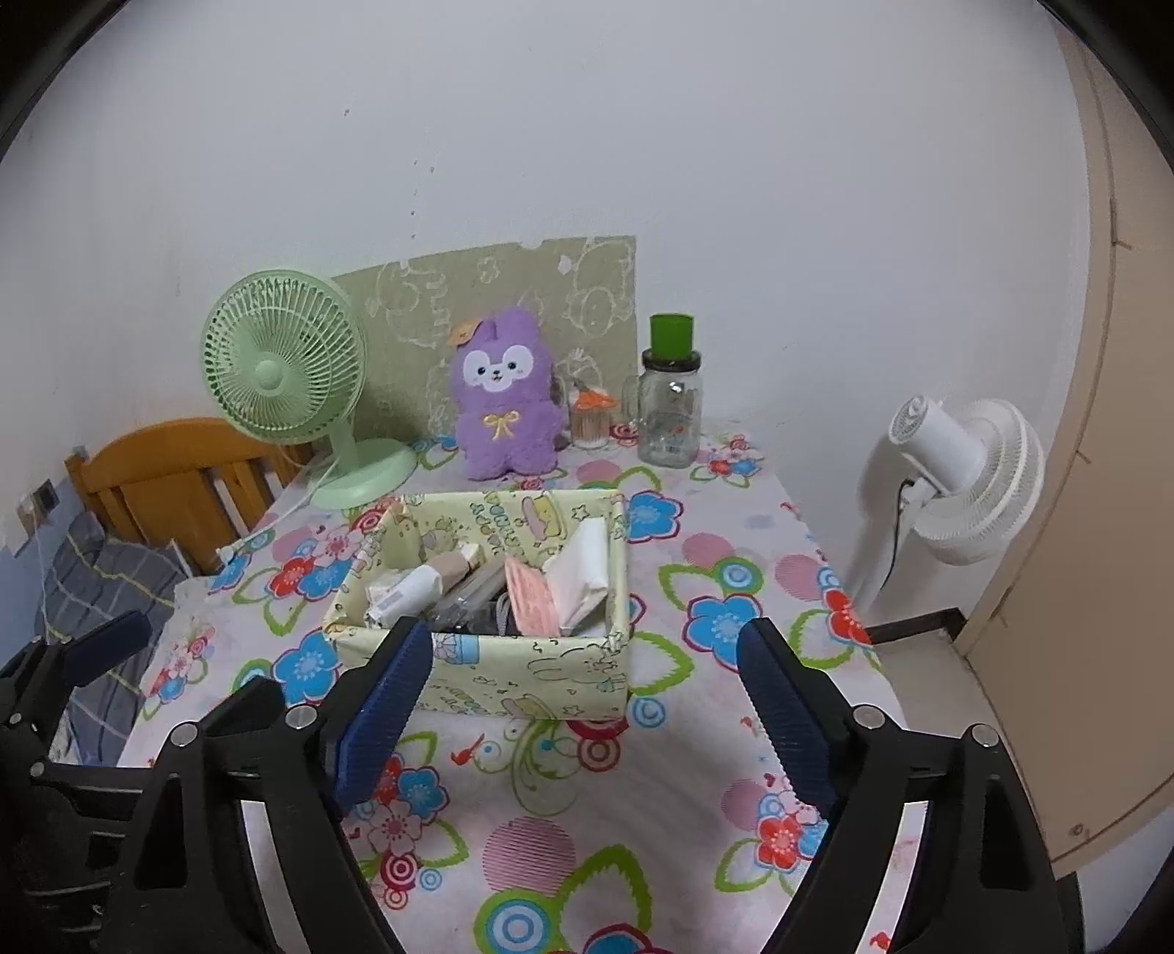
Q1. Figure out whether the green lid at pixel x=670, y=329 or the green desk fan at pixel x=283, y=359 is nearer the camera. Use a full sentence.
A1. Of the two, the green desk fan at pixel x=283, y=359 and the green lid at pixel x=670, y=329, the one nearest the camera is the green desk fan.

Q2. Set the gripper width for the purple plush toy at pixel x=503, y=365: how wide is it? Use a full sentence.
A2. Side to side, the width of the purple plush toy at pixel x=503, y=365 is about 12.5 centimetres.

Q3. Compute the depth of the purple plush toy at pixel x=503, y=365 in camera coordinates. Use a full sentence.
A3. In this image, the depth of the purple plush toy at pixel x=503, y=365 is roughly 53.7 centimetres.

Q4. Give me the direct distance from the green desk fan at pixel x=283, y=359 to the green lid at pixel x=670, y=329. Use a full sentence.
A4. The real-world distance between the green desk fan at pixel x=283, y=359 and the green lid at pixel x=670, y=329 is approximately 42.3 centimetres.

